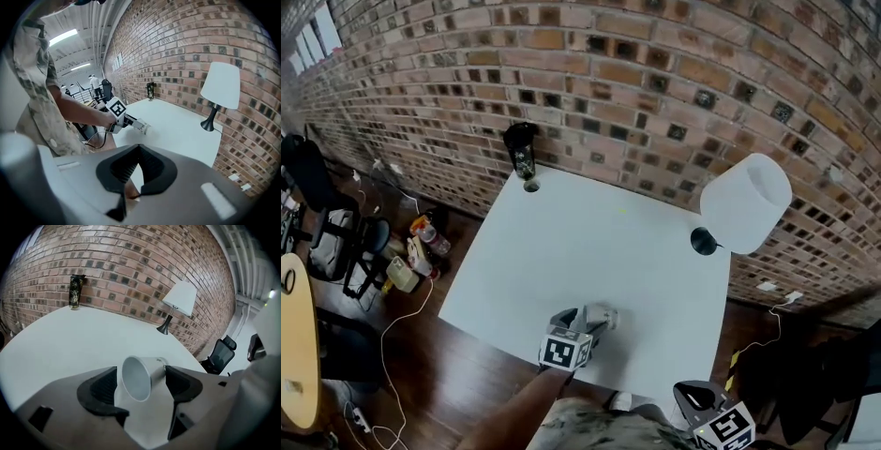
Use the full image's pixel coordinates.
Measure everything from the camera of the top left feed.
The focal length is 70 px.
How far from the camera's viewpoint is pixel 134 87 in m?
1.220

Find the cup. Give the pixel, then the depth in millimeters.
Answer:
[144,128], 347 millimeters

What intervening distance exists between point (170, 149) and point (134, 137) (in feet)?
0.642

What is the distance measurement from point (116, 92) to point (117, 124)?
2.932 metres

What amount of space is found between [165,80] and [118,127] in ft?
1.983

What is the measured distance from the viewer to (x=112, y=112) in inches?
10.14

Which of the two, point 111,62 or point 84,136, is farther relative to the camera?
point 111,62

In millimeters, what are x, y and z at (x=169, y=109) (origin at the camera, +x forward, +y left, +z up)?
(556, -254, 17)

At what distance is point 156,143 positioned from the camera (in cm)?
30.5

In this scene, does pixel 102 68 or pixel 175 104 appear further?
pixel 102 68

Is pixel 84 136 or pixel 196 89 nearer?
pixel 196 89

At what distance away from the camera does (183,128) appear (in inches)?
14.00

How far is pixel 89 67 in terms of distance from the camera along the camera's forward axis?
342.6 centimetres

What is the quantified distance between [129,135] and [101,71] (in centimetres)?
567.5

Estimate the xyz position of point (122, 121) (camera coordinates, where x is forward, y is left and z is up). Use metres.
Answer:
(0.284, 0.079, -0.042)

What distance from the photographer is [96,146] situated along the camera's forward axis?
1150 millimetres

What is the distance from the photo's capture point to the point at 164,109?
57.3cm

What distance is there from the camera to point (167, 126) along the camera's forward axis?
0.392 meters
